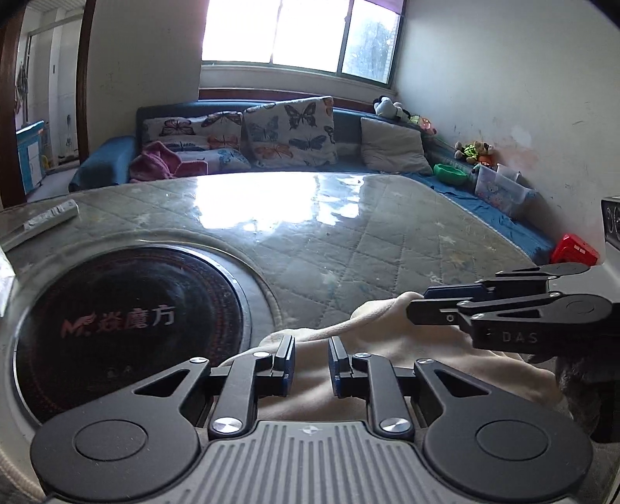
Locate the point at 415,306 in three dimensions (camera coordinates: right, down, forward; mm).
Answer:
(75, 24, 195)

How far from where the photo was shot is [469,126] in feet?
6.280

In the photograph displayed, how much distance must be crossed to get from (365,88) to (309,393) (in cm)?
304.7

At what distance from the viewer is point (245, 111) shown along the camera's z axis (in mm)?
1508

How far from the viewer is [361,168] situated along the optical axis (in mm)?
1840

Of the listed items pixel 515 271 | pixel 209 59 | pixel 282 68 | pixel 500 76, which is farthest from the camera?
pixel 282 68

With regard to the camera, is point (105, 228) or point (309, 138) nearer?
point (105, 228)

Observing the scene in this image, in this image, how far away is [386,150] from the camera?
76.76 inches

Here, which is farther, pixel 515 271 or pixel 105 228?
pixel 105 228

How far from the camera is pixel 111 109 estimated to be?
123.6 cm

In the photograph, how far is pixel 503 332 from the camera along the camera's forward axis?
0.123 meters

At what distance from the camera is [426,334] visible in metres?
0.206

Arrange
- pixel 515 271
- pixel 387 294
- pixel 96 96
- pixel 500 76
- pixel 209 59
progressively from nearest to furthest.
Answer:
1. pixel 515 271
2. pixel 387 294
3. pixel 96 96
4. pixel 500 76
5. pixel 209 59

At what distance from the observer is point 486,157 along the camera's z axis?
5.832 ft

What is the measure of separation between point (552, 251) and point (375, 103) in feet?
5.924

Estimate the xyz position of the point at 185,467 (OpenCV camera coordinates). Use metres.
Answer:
(-0.024, 0.037, 0.042)

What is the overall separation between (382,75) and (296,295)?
3.213 m

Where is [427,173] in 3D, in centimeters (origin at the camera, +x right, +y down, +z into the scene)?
(89.0, -75.5, 195.6)

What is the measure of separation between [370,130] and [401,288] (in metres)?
1.963

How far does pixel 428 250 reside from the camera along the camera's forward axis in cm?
36.3

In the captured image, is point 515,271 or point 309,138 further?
point 309,138

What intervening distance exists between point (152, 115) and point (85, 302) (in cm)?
164.4

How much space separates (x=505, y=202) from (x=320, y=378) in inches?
78.63
